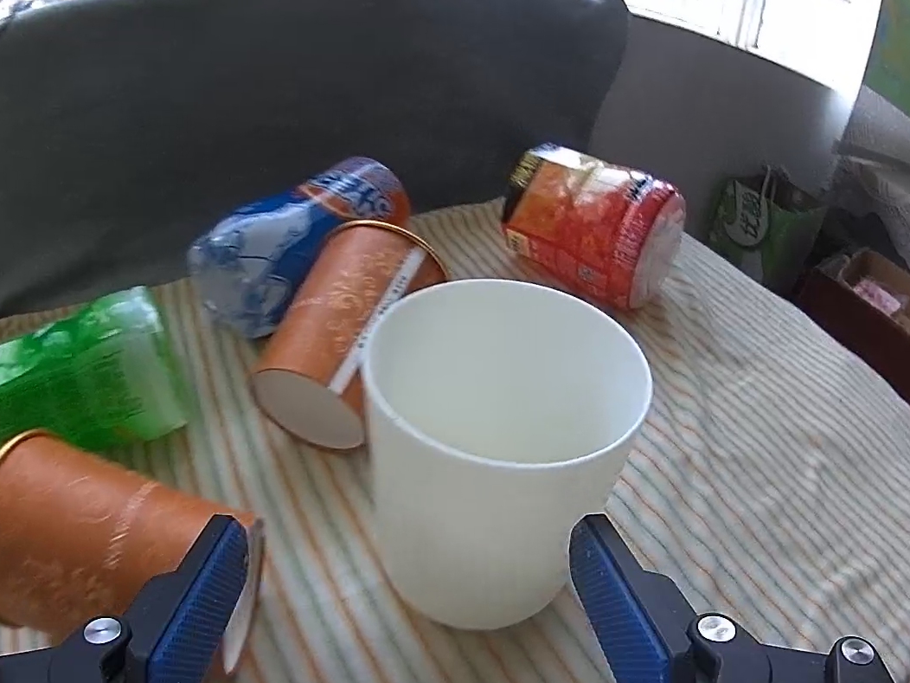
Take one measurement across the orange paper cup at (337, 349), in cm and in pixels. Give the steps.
Real span ≈ 10.1 cm
Edges: (294, 434), (400, 228)
Span in the image = √((400 − 294)² + (434 − 228)²) = 232 px
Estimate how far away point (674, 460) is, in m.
0.225
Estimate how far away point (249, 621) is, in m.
0.162
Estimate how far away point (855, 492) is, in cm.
20.8
